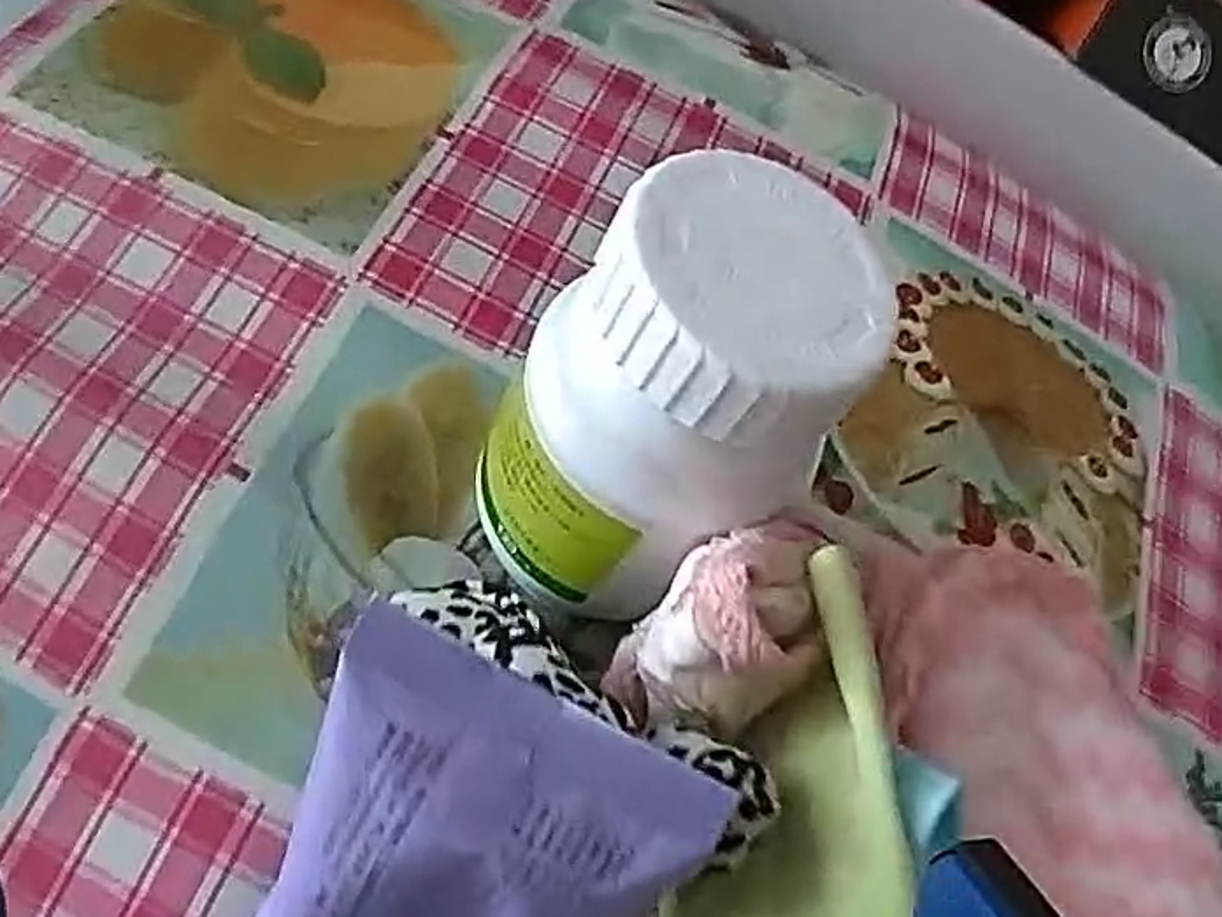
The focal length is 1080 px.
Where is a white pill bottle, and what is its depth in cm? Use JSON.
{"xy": [689, 389], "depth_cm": 16.4}
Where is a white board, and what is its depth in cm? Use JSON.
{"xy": [970, 55], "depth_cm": 35.7}
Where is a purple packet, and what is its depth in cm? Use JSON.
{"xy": [460, 880], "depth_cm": 15.7}
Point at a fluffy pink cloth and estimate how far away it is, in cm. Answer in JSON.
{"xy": [1057, 740], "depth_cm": 22.1}
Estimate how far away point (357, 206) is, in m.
0.280
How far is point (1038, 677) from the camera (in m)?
0.224
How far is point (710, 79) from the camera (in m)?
0.328
